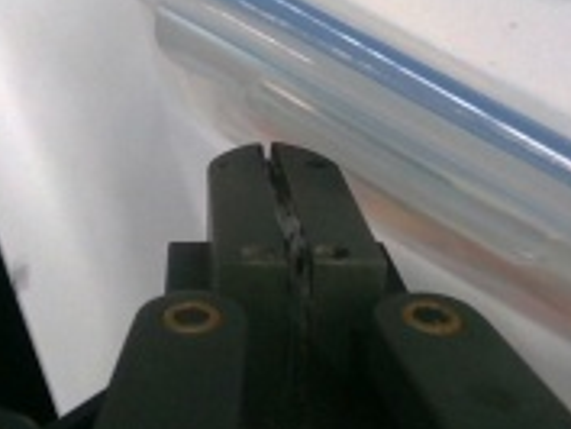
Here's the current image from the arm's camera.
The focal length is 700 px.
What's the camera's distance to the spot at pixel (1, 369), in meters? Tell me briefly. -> Looking through the camera, the spot at pixel (1, 369) is about 0.23 m away.
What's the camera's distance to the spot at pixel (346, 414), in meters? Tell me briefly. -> Looking through the camera, the spot at pixel (346, 414) is about 0.08 m away.
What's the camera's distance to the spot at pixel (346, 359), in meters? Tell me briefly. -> Looking through the camera, the spot at pixel (346, 359) is about 0.08 m away.
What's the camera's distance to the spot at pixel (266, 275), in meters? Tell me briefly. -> Looking through the camera, the spot at pixel (266, 275) is about 0.08 m away.
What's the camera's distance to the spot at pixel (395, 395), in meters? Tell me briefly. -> Looking through the camera, the spot at pixel (395, 395) is about 0.07 m away.
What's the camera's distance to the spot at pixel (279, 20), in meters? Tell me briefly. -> Looking through the camera, the spot at pixel (279, 20) is about 0.15 m away.
